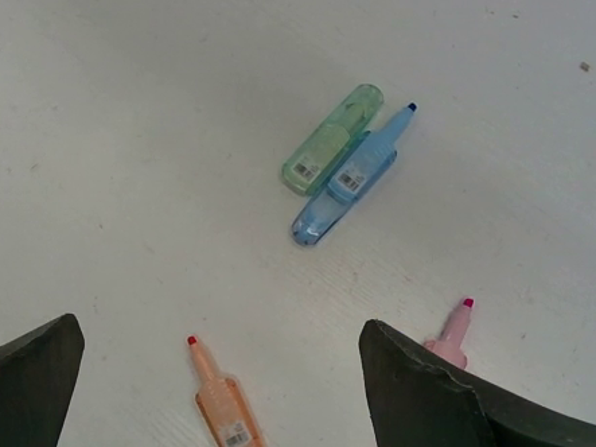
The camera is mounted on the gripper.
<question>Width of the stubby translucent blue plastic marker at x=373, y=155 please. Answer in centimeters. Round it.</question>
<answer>2 cm.</answer>
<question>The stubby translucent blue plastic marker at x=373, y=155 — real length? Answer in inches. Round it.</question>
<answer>5 in.</answer>
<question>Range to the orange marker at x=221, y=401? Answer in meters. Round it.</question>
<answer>0.32 m.</answer>
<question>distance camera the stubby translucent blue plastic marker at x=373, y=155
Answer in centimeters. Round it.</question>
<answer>33 cm.</answer>
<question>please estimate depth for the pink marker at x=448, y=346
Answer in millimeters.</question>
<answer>314 mm.</answer>
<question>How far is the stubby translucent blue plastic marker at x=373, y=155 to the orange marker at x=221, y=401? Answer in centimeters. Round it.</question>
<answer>18 cm.</answer>
